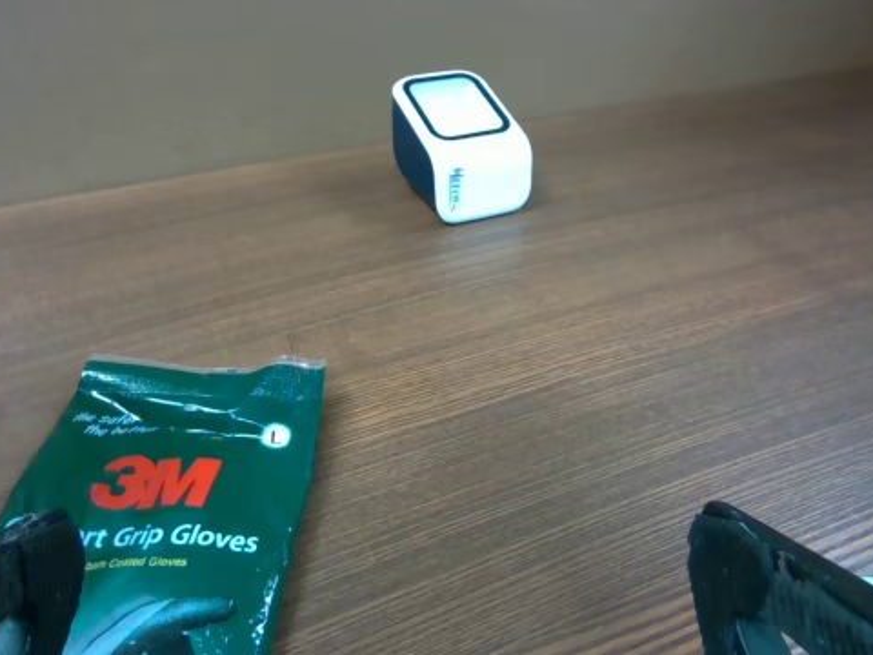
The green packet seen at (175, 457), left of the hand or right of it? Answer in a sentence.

In this image, the green packet seen at (175, 457) sits on the gripper's left.

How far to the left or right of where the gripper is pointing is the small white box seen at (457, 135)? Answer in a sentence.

Laterally, the small white box seen at (457, 135) lies away from the gripper tips by 5.3 cm to the right.

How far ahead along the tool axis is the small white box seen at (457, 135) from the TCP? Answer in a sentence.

The gripper's remaining advance to be level with the small white box seen at (457, 135) is 41.6 cm.

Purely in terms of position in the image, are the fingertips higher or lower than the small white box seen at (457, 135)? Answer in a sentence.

In the image, the fingertips appear lower than the small white box seen at (457, 135).

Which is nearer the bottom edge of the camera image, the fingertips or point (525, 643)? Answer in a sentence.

Point (525, 643) is nearer the bottom of the camera image than the fingertips.

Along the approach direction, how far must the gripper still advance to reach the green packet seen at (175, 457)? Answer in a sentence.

In the gripper's forward direction, the gap from the tips to the green packet seen at (175, 457) measures 15.3 cm.

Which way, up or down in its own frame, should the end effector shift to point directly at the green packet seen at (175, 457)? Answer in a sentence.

For pointing at the green packet seen at (175, 457), the required vertical shift in gripper coordinates is down.

